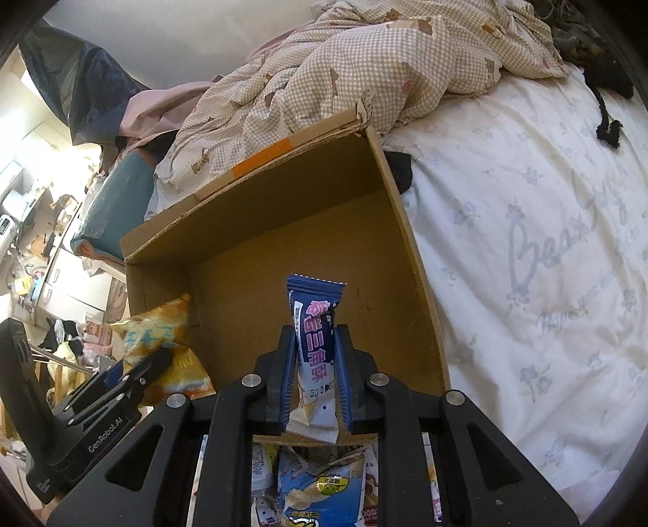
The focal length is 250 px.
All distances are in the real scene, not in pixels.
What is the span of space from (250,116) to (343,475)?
21.29 inches

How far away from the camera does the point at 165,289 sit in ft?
0.88

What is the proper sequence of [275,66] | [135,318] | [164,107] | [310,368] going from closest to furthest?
[310,368] → [135,318] → [275,66] → [164,107]

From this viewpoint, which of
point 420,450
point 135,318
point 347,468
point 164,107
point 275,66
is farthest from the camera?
point 164,107

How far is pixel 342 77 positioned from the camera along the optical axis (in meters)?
0.28

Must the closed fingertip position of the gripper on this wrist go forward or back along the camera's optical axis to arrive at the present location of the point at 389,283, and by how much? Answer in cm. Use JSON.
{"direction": "forward", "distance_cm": 8.5}

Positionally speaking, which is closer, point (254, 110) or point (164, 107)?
point (254, 110)

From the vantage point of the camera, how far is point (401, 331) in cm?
20.4

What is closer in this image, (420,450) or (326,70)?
(420,450)

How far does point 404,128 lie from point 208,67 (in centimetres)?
141.7

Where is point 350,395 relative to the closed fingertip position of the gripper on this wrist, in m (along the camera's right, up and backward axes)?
(0.010, -0.002, 0.060)

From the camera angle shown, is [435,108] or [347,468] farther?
[435,108]

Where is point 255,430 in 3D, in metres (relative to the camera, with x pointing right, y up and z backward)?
(-0.017, -0.047, -0.061)

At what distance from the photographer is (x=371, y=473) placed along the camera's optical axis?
0.14m

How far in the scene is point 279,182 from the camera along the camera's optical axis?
171 millimetres

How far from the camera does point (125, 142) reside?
64.3cm

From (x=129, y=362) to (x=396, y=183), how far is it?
32.9 cm

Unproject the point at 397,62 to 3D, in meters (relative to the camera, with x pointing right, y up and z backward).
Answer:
(0.106, 0.262, -0.222)

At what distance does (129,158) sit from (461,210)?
91.5 cm

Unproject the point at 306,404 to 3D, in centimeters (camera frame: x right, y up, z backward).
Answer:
(-0.3, -6.2, -10.2)

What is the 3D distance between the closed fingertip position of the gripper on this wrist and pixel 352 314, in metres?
0.10

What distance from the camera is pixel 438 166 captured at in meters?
0.26

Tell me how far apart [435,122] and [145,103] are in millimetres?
948

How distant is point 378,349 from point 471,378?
8.9 centimetres

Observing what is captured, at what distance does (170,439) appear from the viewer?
45 millimetres

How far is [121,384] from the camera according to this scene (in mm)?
119

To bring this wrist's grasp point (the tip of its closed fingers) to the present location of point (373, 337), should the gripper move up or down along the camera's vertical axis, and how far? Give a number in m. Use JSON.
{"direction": "down", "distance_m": 0.024}
